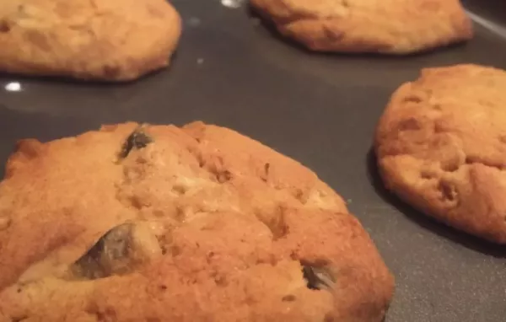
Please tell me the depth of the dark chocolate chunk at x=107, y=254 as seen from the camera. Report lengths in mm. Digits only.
205
